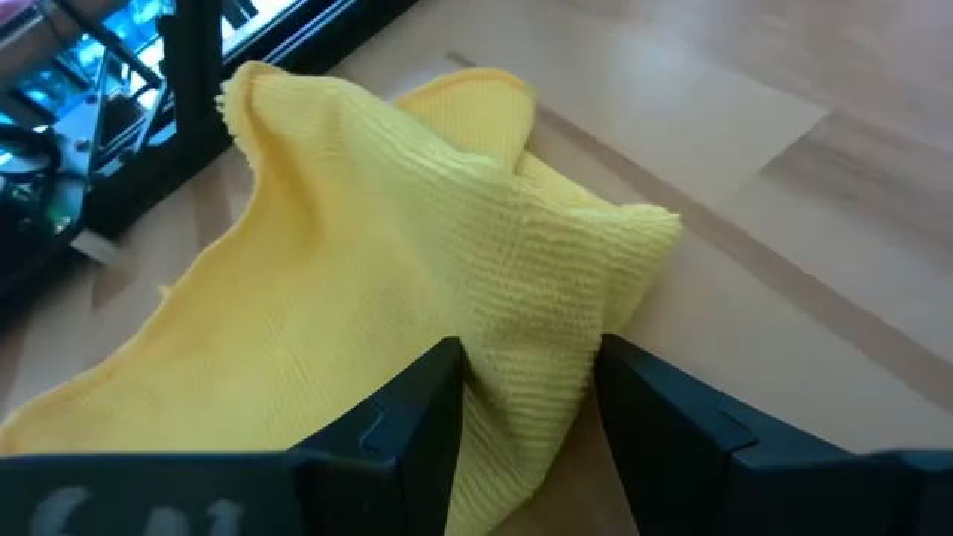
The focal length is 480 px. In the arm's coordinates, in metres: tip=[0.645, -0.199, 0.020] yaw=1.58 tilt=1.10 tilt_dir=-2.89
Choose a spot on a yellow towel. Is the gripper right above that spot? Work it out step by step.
Yellow towel: pixel (411, 238)
Going straight down, the gripper lands at: (525, 357)
Error right in the image ≈ -0.020 m
Error up in the image ≈ 0.027 m
Image right, in the arm's axes = (cos(yaw), sin(yaw)) = (cos(1.58), sin(1.58)) = (-0.009, 1.000)
Image up, in the arm's axes = (-sin(yaw), cos(yaw)) = (-1.000, -0.009)
Move = error right * image right + error up * image up = -0.020 * (-0.009, 1.000) + 0.027 * (-1.000, -0.009) = (-0.027, -0.020) m
Goal = tip + move = (0.645, -0.199) + (-0.027, -0.020) = (0.618, -0.219) m
Length of the move = sqrt((-0.027)^2 + (-0.020)^2) = 0.034 m
Lined up (within 0.02 m)? 0.034 >= 0.02, so no
